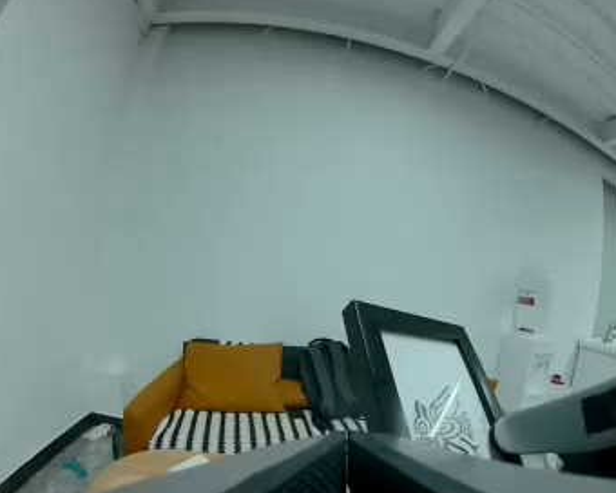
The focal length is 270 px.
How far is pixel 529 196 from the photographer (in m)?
1.821

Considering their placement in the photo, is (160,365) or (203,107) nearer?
(160,365)

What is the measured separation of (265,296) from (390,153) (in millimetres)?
1217

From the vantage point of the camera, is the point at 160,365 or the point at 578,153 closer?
the point at 160,365

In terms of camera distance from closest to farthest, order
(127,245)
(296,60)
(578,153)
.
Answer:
(127,245) → (296,60) → (578,153)

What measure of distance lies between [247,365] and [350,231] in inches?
38.49

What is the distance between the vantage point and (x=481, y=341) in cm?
164.6

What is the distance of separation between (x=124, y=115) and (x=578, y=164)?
148.46 inches

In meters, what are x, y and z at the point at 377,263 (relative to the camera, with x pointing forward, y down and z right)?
(1.661, 0.101, 0.432)

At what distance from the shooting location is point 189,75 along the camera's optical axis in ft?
5.599

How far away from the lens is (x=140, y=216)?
1.581 metres

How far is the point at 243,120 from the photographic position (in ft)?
5.558

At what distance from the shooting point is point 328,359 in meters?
1.410

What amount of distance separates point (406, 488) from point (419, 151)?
2001 millimetres

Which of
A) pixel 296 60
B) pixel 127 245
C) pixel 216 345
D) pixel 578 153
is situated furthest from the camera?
pixel 578 153

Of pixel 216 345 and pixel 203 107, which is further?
pixel 203 107

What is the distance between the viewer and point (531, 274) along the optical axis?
1583 mm

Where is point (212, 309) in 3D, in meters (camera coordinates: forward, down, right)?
(1.550, 0.354, -0.564)

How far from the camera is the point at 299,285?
1.606 metres

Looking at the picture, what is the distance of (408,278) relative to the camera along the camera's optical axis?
1.665m

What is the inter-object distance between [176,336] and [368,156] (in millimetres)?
1623

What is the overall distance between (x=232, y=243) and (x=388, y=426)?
62.25 inches

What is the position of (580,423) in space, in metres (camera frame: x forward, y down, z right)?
(0.077, 0.081, 0.133)
